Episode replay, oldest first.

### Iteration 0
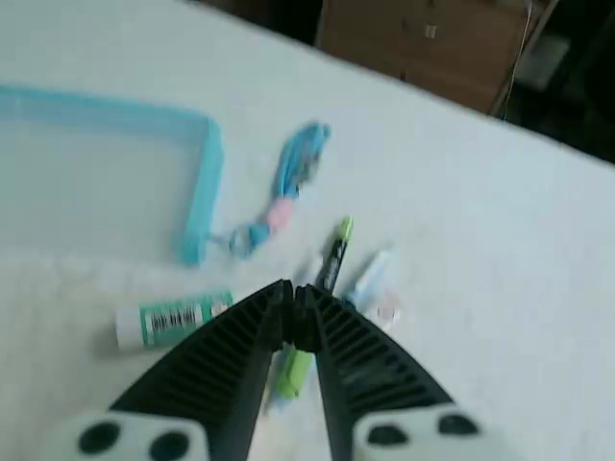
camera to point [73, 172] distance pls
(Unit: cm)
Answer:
29.8 cm
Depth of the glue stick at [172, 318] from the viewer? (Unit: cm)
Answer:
22.0 cm
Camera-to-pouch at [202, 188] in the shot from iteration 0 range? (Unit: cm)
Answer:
30.7 cm

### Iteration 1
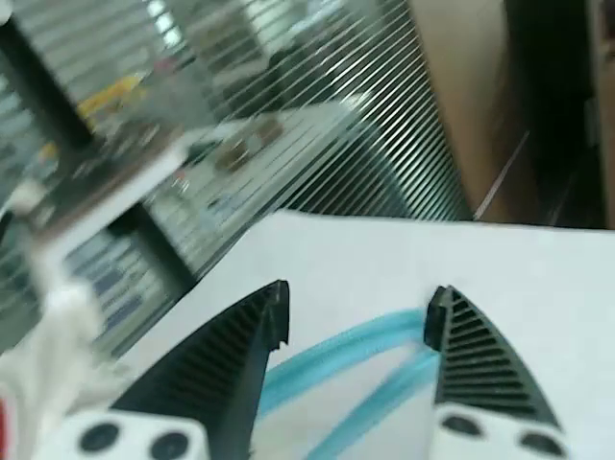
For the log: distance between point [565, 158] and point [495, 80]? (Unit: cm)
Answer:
69.5 cm
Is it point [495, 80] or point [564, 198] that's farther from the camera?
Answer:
Point [564, 198]
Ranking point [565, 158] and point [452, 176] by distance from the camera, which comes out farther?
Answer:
Point [565, 158]
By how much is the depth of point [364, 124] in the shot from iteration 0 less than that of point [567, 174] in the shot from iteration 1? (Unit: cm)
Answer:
141.4 cm

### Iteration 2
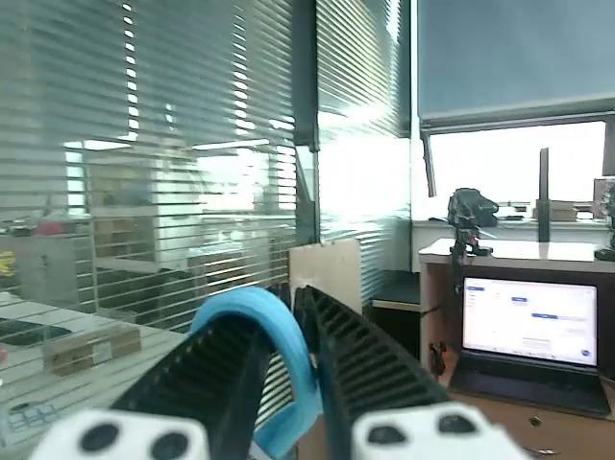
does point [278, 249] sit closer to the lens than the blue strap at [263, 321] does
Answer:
No
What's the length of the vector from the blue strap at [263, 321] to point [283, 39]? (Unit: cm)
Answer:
128.2 cm
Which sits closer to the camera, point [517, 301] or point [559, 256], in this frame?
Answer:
Point [559, 256]
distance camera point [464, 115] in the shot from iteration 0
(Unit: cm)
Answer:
45.4 cm
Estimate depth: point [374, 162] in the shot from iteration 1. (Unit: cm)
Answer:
108.1 cm
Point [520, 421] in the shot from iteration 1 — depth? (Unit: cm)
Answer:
7.8 cm
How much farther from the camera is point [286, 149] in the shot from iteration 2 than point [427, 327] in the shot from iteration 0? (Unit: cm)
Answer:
100.2 cm
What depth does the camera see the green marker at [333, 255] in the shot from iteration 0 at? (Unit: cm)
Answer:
28.6 cm
